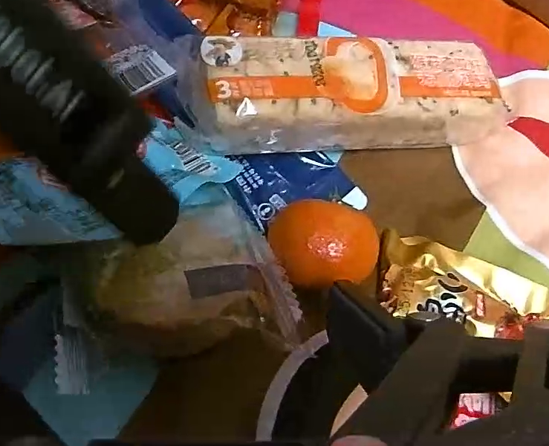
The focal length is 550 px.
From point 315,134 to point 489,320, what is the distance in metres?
0.091

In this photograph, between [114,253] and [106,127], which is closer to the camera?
[106,127]

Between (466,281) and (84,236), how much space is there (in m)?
0.137

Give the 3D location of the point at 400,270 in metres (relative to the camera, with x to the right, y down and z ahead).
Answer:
(0.046, 0.018, 0.199)

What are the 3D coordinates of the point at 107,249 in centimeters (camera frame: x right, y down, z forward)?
(-4.5, 0.8, 14.5)

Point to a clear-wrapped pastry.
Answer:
[184, 285]

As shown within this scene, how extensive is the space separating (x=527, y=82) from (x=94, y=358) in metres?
0.222

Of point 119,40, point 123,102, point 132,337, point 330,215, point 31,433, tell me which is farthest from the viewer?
point 119,40

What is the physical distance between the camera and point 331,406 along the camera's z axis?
0.152 meters

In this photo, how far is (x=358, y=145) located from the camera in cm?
20.9

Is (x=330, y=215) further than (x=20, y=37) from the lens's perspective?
Yes

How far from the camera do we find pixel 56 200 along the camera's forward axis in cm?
14.1

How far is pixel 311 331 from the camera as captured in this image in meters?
0.171

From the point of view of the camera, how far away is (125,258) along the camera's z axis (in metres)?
0.146

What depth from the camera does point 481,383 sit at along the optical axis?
88 mm

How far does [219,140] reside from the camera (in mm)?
187

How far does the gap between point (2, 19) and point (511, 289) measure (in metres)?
0.193

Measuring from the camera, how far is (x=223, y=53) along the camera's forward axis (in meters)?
0.180
